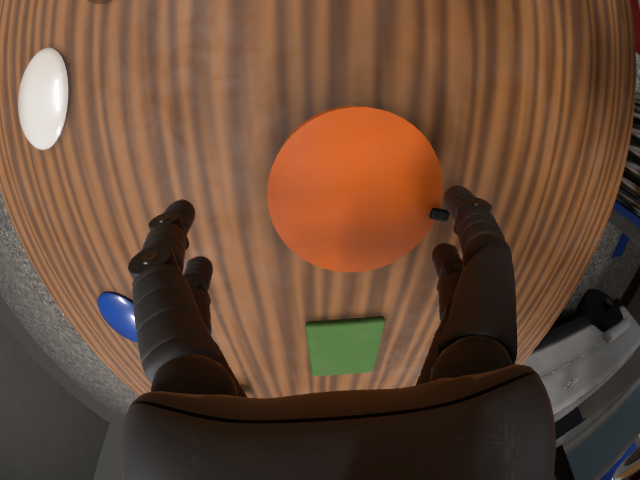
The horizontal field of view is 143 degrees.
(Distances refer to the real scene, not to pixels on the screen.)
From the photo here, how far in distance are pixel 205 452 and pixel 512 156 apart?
269 millimetres

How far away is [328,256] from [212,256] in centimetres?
12.1

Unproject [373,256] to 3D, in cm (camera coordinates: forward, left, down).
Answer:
(17.1, -3.6, 1.1)

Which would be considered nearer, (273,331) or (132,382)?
(273,331)

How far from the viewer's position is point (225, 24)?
0.125 metres

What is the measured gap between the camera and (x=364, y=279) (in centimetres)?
24.7

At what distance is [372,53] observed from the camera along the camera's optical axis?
0.142 metres

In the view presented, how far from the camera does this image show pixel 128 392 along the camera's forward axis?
2.469 meters

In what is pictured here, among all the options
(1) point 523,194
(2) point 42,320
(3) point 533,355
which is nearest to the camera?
(1) point 523,194

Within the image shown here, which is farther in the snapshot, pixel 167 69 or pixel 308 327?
pixel 308 327

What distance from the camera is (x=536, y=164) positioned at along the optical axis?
0.183 meters

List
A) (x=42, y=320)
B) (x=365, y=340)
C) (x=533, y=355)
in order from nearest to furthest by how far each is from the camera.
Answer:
(x=365, y=340), (x=533, y=355), (x=42, y=320)

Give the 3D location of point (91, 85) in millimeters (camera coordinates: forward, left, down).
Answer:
(130, 198, -134)

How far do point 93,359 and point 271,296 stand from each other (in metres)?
3.552

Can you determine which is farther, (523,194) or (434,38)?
(523,194)

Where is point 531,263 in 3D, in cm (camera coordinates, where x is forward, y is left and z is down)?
(25.1, -27.2, 3.0)

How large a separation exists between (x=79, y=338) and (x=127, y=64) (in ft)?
10.716

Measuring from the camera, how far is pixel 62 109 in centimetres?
12.8

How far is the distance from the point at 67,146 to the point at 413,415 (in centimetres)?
31.3

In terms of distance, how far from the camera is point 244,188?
19.3 centimetres

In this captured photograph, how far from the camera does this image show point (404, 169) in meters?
0.139

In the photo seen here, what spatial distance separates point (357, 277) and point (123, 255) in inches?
9.93

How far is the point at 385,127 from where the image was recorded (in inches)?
4.96
